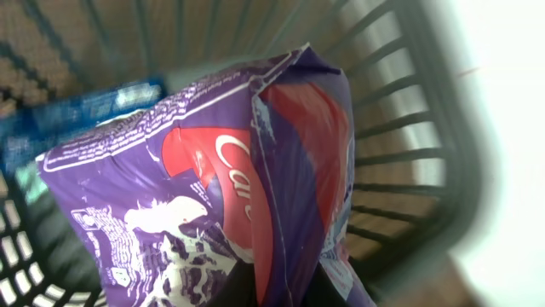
Checking the surface at (x=351, y=23) against the surface at (x=248, y=283), the one with less depth is the surface at (x=248, y=283).
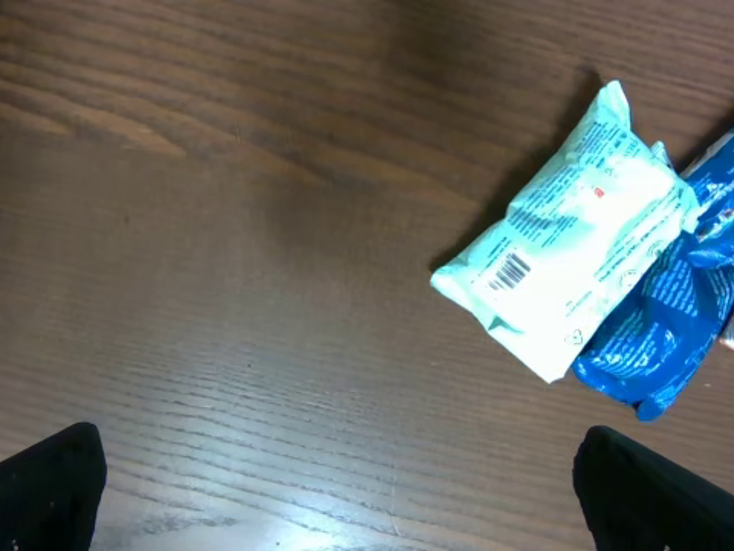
Checking the surface at (x=587, y=45) against the surface at (x=612, y=167), the one with less depth is the surface at (x=612, y=167).
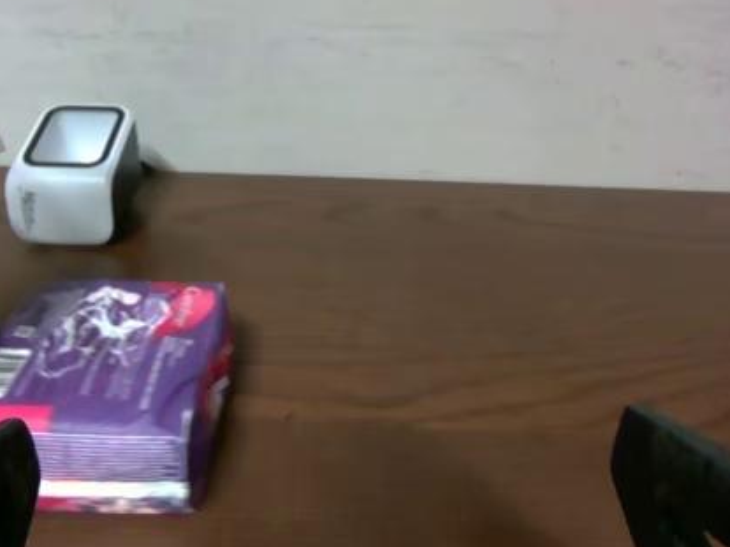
Checking the surface at (x=665, y=384) against the surface at (x=74, y=424), the one with less depth is the surface at (x=74, y=424).
